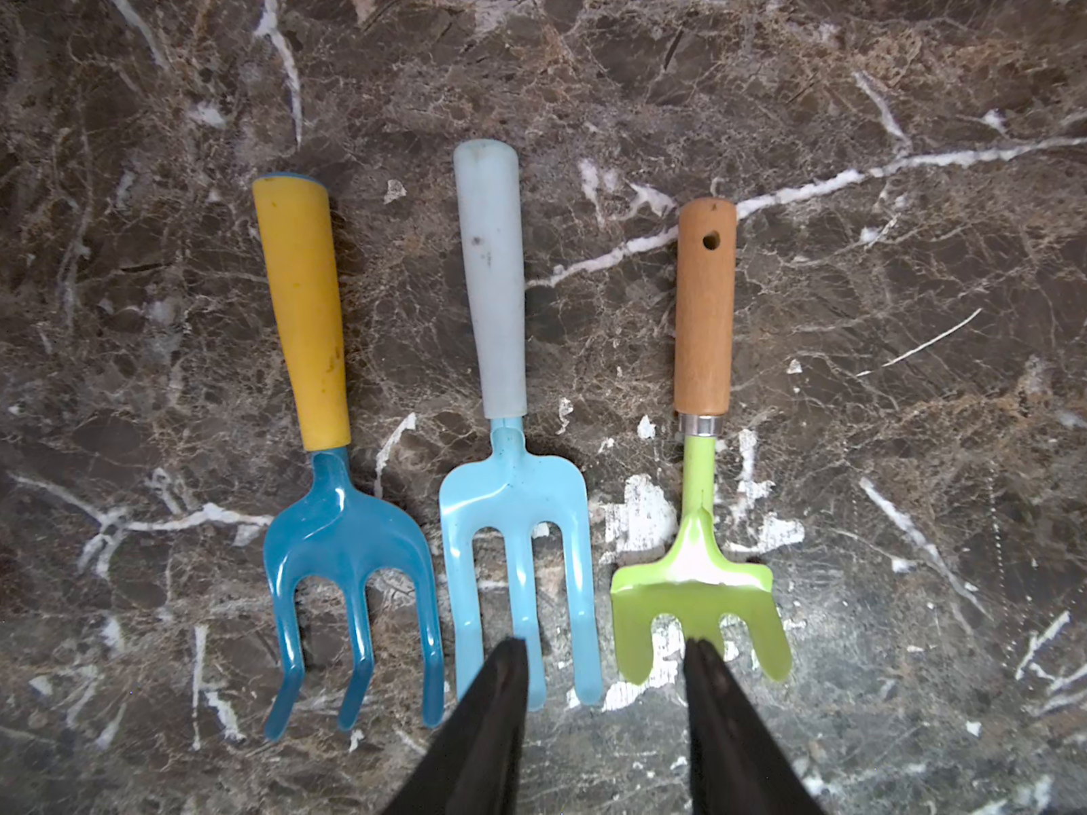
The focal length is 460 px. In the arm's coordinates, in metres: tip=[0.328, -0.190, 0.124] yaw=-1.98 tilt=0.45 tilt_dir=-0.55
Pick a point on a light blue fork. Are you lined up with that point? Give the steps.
Light blue fork: pixel (512, 490)
Where the gripper would land: (587, 524)
Offset right in the picture ~ -0.032 m
Offset up in the picture ~ 0.014 m
Picture right, in the arm's axes = (cos(yaw), sin(yaw)) = (cos(-1.98), sin(-1.98)) = (-0.398, -0.917)
Picture up, in the arm's axes = (-sin(yaw), cos(yaw)) = (0.917, -0.398)
Move = offset right * picture right + offset up * picture up = -0.032 * (-0.398, -0.917) + 0.014 * (0.917, -0.398) = (0.026, 0.024) m
New position = tip + move = (0.328, -0.190) + (0.026, 0.024) = (0.354, -0.166) m
Length of the move = sqrt(0.026**2 + 0.024**2) = 0.035 m
Lined up (within 0.02 m)? 0.035 >= 0.02, so no
